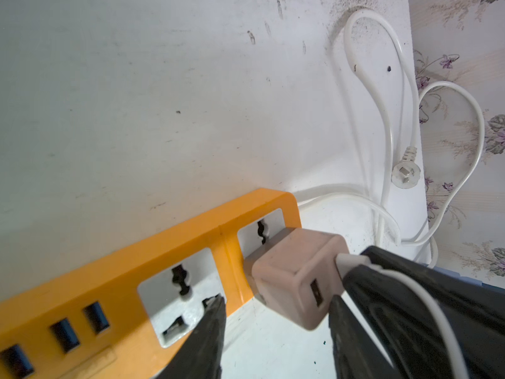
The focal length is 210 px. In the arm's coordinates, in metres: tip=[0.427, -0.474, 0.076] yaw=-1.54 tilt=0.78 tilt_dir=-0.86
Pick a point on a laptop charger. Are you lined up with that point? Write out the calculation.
Laptop charger: pixel (294, 272)
Spot straight below the gripper: (261, 293)
Offset right in the image ≈ 0.007 m
Offset up in the image ≈ 0.014 m
Image right, in the arm's axes = (cos(yaw), sin(yaw)) = (cos(-1.54), sin(-1.54)) = (0.031, -1.000)
Image up, in the arm's axes = (-sin(yaw), cos(yaw)) = (1.000, 0.031)
Move = offset right · image right + offset up · image up = 0.007 · (0.031, -1.000) + 0.014 · (1.000, 0.031) = (0.014, -0.007) m
Target = tip + move = (0.427, -0.474) + (0.014, -0.007) = (0.441, -0.481) m
Length of the move = √(0.014² + (-0.007)²) = 0.016 m
Lined up (within 0.02 m)? 0.016 < 0.02, so yes
